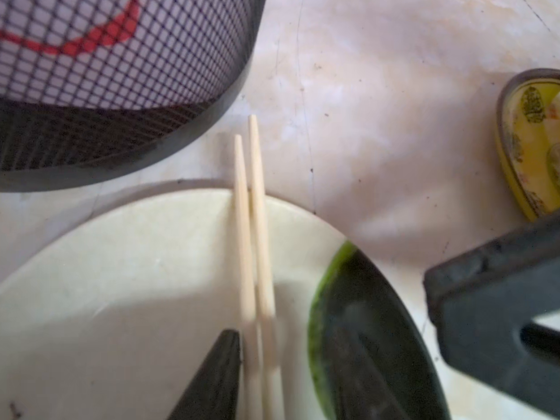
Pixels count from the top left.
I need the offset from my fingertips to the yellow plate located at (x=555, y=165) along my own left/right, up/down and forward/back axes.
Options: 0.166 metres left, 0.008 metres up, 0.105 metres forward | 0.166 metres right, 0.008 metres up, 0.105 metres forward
0.166 metres right, 0.008 metres up, 0.105 metres forward
